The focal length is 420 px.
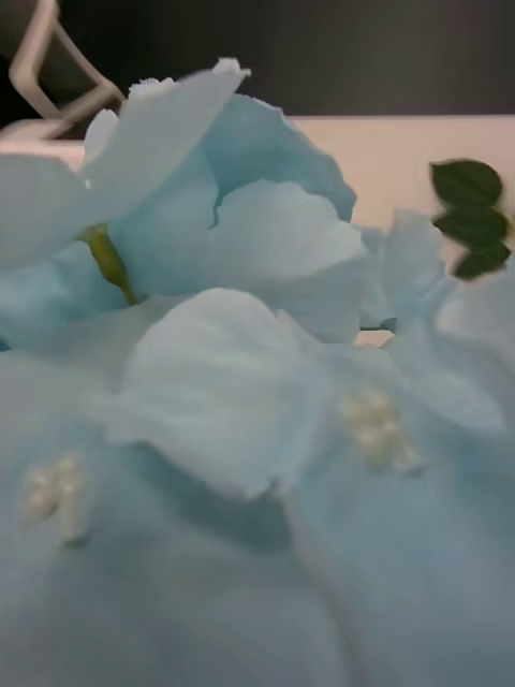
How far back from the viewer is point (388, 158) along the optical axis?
1.301 feet

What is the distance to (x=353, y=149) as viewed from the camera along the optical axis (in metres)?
0.41

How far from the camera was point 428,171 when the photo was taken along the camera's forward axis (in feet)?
1.25

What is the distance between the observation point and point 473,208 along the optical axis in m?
0.35

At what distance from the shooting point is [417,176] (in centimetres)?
38.2

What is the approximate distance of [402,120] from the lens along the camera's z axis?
0.41 metres

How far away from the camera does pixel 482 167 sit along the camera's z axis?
0.36 m

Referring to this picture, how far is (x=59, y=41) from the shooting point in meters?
0.90
